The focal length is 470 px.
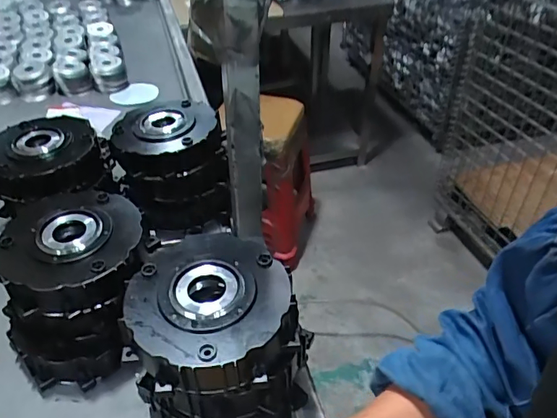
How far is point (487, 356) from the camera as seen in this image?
13.94 inches

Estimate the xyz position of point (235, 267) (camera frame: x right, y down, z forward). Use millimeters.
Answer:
(-46, 62, 500)

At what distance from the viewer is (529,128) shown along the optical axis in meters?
1.797

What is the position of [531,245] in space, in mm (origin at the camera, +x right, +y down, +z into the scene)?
(165, 24, 325)

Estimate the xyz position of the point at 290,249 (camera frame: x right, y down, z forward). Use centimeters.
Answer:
(4.1, 15.2, 180.1)

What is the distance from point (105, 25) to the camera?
1215mm

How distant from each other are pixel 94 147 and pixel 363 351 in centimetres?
112.9

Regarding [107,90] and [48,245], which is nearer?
[48,245]

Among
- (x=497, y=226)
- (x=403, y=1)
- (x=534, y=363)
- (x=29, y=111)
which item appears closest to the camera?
(x=534, y=363)

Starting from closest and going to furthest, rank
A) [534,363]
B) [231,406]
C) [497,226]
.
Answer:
[534,363] < [231,406] < [497,226]

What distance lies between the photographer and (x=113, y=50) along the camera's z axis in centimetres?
116.3

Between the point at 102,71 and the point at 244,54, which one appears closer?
the point at 244,54

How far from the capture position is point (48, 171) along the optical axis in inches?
25.81

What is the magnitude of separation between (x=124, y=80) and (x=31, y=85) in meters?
0.216

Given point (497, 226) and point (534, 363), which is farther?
point (497, 226)

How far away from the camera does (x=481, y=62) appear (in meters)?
1.647

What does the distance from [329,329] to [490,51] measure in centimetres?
107.1

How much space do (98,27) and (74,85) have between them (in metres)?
0.213

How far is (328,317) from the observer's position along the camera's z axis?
1.605m

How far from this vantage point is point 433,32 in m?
2.270

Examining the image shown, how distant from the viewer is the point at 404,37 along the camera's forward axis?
8.535 feet

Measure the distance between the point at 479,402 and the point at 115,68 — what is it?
1.046 meters

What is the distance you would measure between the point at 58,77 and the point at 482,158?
4.999 feet
